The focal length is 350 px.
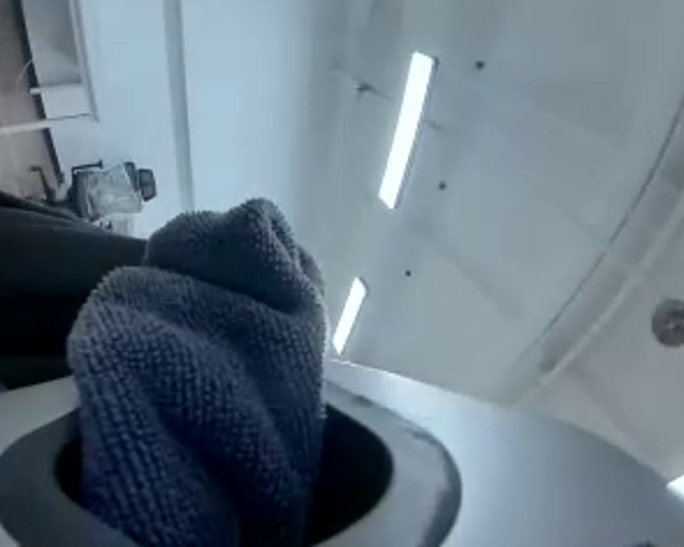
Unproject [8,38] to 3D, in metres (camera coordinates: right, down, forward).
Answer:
(-2.458, -1.695, 1.440)

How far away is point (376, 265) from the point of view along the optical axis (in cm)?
418.8

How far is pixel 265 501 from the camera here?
2.96 inches

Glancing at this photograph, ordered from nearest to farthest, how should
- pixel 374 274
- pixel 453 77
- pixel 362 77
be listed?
pixel 453 77, pixel 362 77, pixel 374 274

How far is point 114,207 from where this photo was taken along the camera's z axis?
279.4 centimetres

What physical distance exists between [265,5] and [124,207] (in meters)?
2.359

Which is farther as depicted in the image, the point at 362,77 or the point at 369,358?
the point at 369,358

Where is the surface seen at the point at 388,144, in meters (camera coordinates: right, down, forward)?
(0.487, -1.208, 3.312)

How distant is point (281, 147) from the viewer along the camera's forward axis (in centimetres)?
363.1

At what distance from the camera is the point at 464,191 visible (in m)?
2.954

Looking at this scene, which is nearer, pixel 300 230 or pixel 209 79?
pixel 209 79

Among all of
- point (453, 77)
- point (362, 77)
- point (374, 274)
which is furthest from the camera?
point (374, 274)

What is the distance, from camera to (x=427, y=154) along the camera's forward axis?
10.191ft

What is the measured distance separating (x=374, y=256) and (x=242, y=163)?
1.830 metres

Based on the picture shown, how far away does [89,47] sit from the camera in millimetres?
1497

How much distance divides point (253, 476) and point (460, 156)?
3.116 meters

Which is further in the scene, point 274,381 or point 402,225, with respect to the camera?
point 402,225

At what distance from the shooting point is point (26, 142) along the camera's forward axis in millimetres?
1958

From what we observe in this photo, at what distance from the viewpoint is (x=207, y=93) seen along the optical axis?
2.811 m

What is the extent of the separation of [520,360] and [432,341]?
3.345 feet

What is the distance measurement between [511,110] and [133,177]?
332.5 cm

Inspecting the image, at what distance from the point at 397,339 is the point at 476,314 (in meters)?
1.212

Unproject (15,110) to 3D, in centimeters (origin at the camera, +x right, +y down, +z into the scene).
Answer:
(-245.7, -115.0, 170.4)
